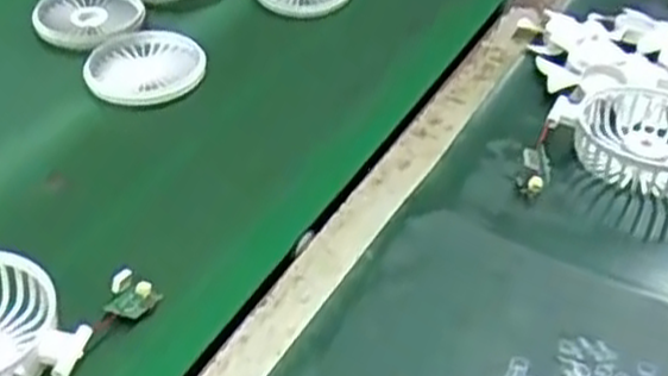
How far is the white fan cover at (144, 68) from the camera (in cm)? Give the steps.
Endpoints: (83, 67), (206, 67)
Actual size: about 9.3 cm
Size in pixels = 206 - 83 = 123 px
Focal length: about 930 px
Distance = focal length * actual size / size in pixels = 930 * 9.3 / 123 = 70.3 cm
